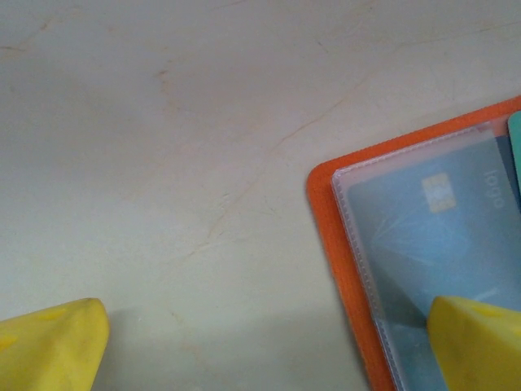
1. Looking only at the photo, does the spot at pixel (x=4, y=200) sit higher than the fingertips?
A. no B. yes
B. yes
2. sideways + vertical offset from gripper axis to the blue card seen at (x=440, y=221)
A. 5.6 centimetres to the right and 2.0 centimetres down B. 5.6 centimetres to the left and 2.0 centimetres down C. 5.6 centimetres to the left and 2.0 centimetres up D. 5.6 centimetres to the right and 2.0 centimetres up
D. 5.6 centimetres to the right and 2.0 centimetres up
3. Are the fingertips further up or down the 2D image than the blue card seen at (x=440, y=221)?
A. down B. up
A. down
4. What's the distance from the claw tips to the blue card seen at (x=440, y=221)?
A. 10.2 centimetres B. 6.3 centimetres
B. 6.3 centimetres
